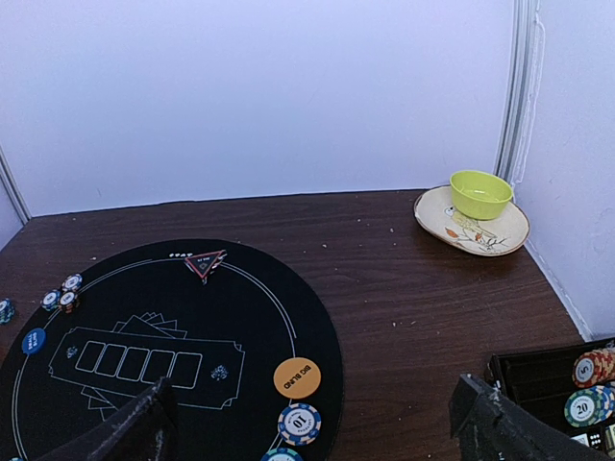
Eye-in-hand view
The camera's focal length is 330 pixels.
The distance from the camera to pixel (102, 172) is 0.60 metres.
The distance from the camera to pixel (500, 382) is 0.25 metres.
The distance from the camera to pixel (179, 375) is 0.32 metres.
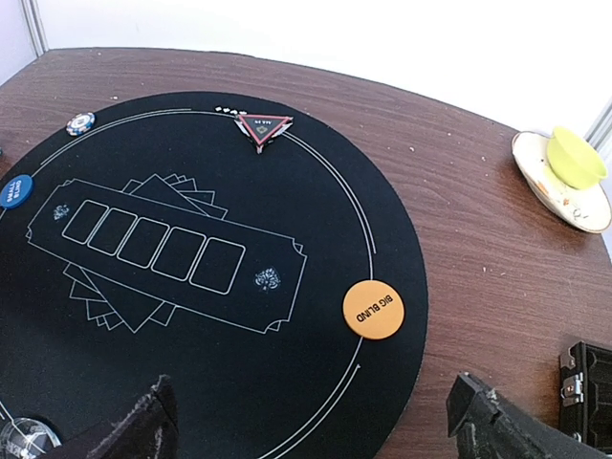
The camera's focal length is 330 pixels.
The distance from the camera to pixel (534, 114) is 0.45 metres.
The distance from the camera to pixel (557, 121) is 0.44 metres.
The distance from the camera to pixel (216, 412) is 0.18 metres.
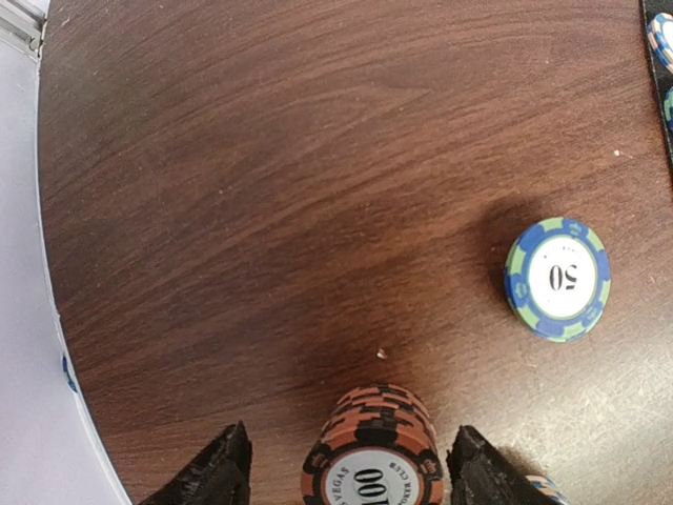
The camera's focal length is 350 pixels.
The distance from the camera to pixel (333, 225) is 0.13 metres.
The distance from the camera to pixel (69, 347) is 0.14 metres.
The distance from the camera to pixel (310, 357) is 0.13 metres.
